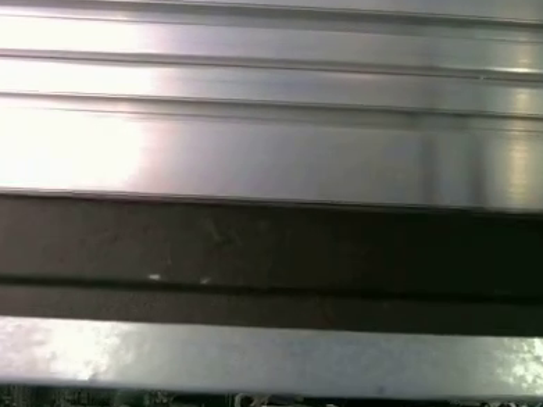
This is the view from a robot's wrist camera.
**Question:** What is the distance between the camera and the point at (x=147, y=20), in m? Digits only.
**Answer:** 0.24

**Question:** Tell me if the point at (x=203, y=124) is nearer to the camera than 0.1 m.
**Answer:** No

